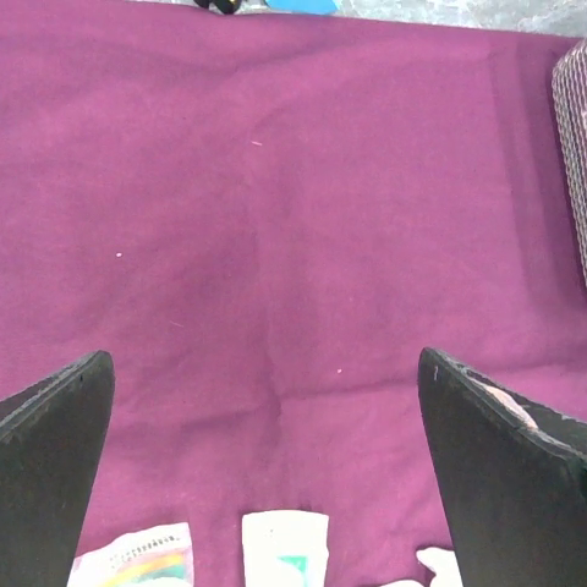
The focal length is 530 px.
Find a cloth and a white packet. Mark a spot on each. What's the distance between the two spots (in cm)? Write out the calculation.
Cloth: pixel (245, 201), depth ≈ 39.0 cm
White packet: pixel (285, 532), depth ≈ 36.0 cm
Gap across the image ≈ 23.3 cm
Depth gap = 39.0 − 36.0 = 3.0 cm
Distance = √(gap across the image² + depth gap²) = √(23.3² + 3.0²) = 23.5 cm
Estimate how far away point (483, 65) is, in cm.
46.2
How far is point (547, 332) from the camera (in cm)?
44.1
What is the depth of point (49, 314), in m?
0.346
